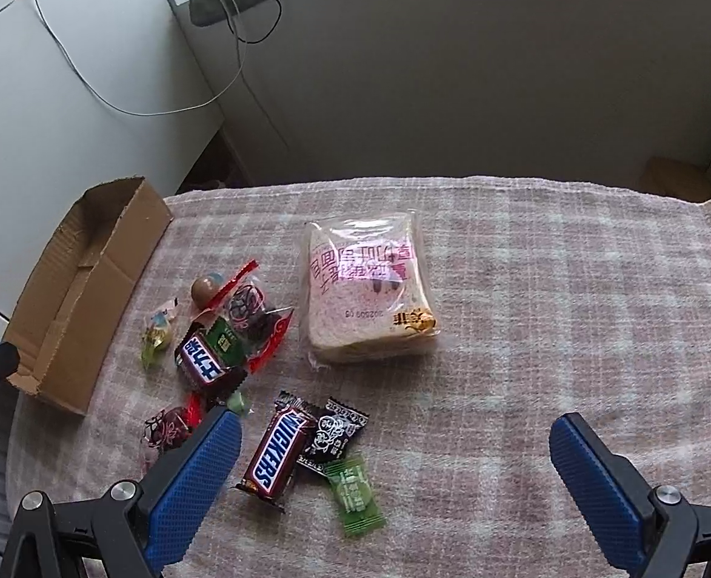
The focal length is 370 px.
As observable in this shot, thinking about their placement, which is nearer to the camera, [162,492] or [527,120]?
[162,492]

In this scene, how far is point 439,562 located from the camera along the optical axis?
0.540 ft

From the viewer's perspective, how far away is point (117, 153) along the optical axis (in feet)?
1.680

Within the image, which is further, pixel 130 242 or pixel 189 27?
pixel 189 27

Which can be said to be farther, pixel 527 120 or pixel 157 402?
pixel 527 120

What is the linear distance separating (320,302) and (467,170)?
0.649 m

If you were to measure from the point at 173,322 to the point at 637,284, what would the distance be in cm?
38.8

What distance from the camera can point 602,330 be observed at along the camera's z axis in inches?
8.40

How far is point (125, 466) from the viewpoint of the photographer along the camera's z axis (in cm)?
24.2

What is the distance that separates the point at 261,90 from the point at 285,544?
772 mm

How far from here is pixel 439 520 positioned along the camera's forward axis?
0.588 feet

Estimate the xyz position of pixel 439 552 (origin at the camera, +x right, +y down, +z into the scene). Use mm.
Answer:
(44, 148, 168)

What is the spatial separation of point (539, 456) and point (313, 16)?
27.79 inches

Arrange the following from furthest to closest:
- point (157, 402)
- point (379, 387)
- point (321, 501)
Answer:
point (157, 402) > point (379, 387) > point (321, 501)

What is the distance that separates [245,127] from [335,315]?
72.5 centimetres

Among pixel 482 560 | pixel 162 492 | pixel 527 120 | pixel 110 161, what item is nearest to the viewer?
pixel 162 492

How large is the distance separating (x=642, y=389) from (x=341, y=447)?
0.655ft

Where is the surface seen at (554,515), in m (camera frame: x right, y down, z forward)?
(0.110, 0.128, 0.160)

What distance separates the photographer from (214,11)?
1.745ft

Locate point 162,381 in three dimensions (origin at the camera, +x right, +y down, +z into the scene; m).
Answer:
(-0.166, 0.076, 0.280)

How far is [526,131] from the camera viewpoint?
2.110ft

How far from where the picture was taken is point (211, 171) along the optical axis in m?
0.858

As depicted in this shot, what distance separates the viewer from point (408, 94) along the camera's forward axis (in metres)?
0.640
